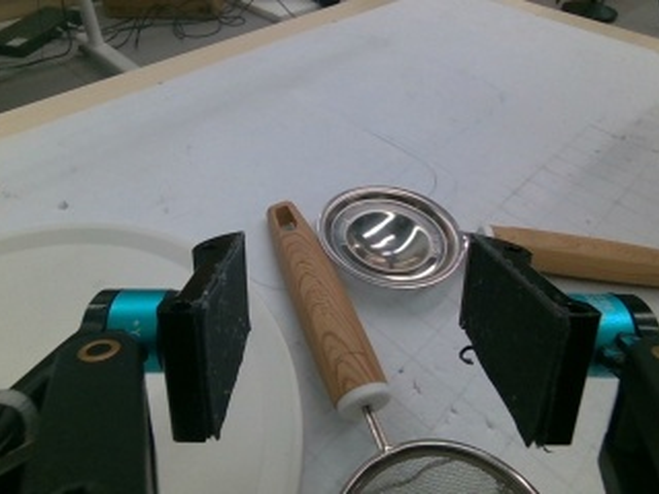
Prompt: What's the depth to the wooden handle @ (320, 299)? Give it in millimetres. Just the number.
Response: 184

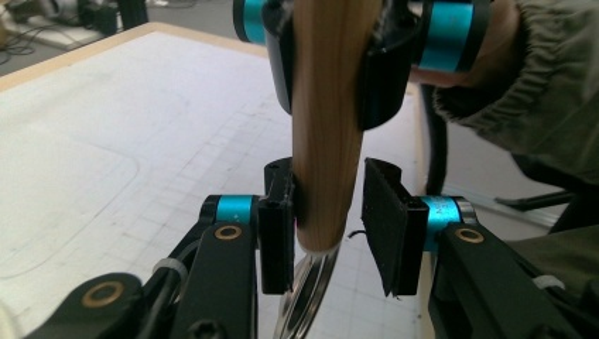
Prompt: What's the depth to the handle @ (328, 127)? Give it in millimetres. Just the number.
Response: 76

